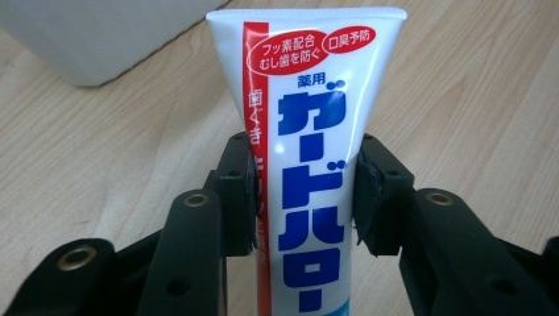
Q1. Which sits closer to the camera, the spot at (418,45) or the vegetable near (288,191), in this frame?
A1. This photo doesn't show any vegetable.

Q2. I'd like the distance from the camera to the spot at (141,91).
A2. About 18 centimetres from the camera.

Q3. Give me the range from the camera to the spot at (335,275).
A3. Around 9 centimetres.

